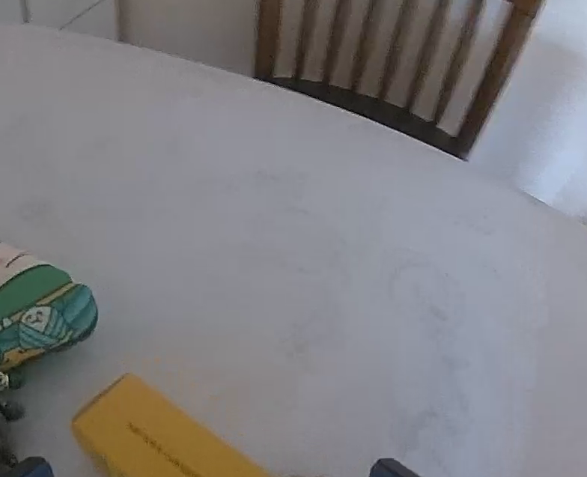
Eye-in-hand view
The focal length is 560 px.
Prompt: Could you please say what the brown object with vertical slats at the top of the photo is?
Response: It is a wooden chair with a slatted back.

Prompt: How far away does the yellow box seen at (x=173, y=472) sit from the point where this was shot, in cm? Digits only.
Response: 16

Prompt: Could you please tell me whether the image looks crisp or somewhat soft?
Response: The image looks somewhat soft and blurry, with little fine detail.

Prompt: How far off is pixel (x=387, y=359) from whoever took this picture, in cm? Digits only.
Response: 25

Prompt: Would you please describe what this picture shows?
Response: The picture shows a pale tabletop with a yellow box and a colourful green, teal and yellow item near its lower left, and a slatted wooden chair behind it.

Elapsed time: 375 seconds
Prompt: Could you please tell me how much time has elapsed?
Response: The elapsed time is 375 seconds.

